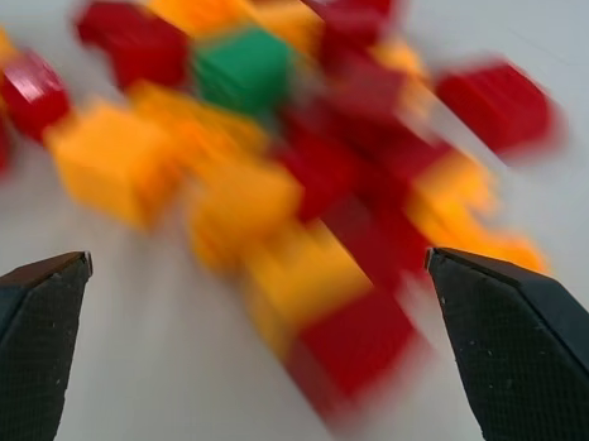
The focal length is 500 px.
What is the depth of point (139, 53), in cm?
23.3
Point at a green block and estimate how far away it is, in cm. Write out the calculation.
Pixel: (243, 70)
Endpoints: (198, 91), (292, 58)
Span in pixels = sqrt((292 - 198)**2 + (91 - 58)**2) = 100 px
True span ~ 4.5 cm
Distance = focal length * true span / span in pixels = 500 * 4.5 / 100 = 22.5 cm
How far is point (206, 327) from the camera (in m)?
0.178
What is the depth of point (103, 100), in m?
0.243
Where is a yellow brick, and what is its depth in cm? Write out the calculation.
Pixel: (114, 158)
Endpoints: (89, 205), (134, 116)
Span in pixels = sqrt((134 - 89)**2 + (205 - 116)**2) = 100 px
True span ~ 4.0 cm
Distance = focal length * true span / span in pixels = 500 * 4.0 / 100 = 20.0 cm
